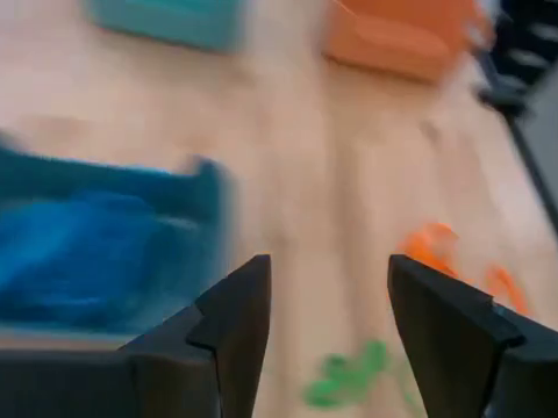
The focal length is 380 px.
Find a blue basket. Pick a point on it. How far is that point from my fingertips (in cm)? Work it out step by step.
Where the fingertips would meet: at (331, 278), depth ≈ 11.0 cm
Blue basket: at (198, 23), depth ≈ 32.0 cm
Ahead = object depth - fingertip depth = 32.0 - 11.0 = 21.0 cm
Right of the fingertips ≈ -9.4 cm
Down from the fingertips ≈ -18.1 cm
Straight-line distance = √(ahead² + right² + down²) = √(21.0² + (-9.4)² + (-18.1)²) = 29.3 cm
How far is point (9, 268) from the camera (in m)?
0.178
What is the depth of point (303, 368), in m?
0.216
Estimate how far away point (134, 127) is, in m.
0.287
